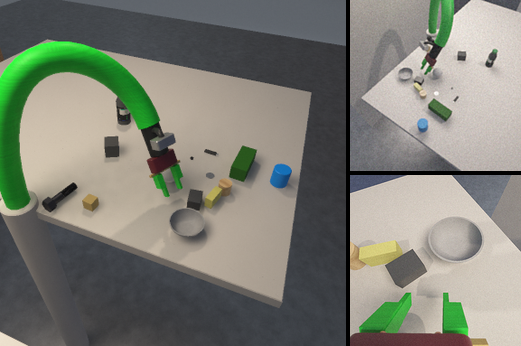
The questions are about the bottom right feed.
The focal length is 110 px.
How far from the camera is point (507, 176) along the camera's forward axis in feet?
5.520

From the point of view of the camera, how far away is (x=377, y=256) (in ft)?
0.571

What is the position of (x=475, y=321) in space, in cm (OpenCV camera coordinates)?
(5.5, 8.3, 15.2)

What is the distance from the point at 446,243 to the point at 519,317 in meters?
0.151

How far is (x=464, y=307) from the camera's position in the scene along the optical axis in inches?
6.32

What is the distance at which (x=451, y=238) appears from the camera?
0.204 meters

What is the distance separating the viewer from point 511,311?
0.500ft

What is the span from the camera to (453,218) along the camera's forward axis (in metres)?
0.192

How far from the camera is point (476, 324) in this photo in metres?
0.150

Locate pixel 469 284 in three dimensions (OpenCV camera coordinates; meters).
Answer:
(0.052, 0.037, 0.172)

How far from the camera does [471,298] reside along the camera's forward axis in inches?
6.46

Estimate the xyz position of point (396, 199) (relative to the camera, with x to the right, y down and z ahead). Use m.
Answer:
(-0.086, -0.135, 0.262)

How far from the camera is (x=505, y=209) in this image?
55.9 cm
